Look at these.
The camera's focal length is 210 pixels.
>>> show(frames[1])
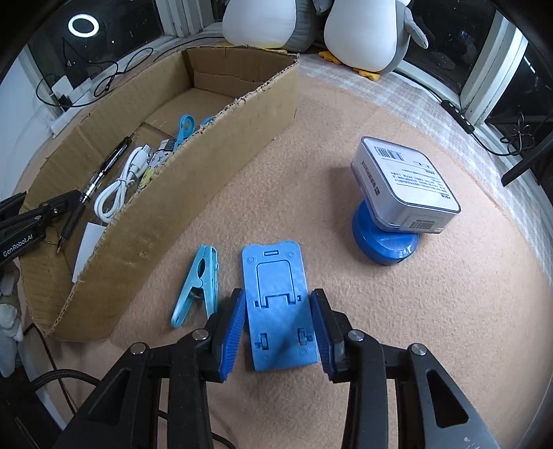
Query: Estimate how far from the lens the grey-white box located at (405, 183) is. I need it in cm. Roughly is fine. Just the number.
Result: 11
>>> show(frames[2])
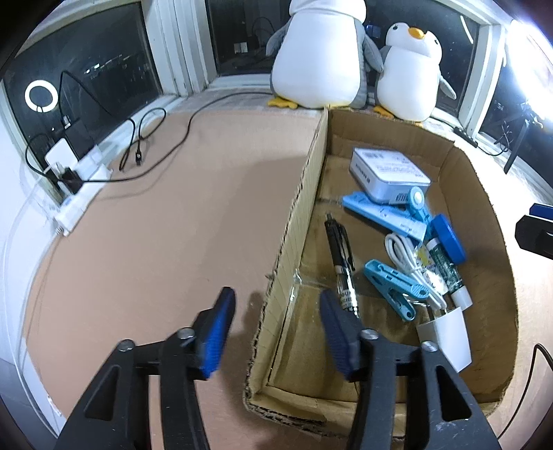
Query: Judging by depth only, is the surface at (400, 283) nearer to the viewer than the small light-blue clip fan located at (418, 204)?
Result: yep
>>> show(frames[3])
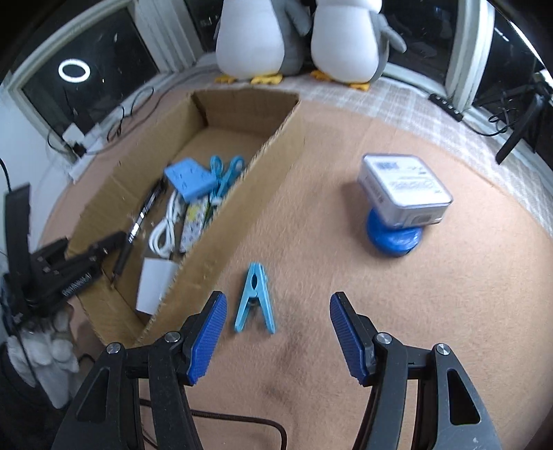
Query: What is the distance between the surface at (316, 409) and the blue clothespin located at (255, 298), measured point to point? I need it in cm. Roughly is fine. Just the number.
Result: 10
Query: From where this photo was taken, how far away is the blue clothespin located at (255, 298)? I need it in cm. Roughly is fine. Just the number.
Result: 16
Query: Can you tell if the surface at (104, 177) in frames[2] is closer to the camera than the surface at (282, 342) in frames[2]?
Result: nope
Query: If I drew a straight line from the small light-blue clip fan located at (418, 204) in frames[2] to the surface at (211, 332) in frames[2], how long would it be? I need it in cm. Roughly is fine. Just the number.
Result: 18
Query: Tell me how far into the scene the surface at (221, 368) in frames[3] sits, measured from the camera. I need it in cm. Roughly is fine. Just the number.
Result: 15
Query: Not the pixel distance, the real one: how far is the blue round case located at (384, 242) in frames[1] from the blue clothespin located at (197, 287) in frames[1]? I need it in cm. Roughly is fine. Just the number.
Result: 12
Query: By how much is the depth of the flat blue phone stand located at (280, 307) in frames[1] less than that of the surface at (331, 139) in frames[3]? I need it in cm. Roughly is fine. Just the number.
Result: 10
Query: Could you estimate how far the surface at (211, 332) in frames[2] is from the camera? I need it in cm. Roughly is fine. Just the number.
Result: 8
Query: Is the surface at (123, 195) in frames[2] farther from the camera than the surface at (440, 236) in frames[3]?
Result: yep
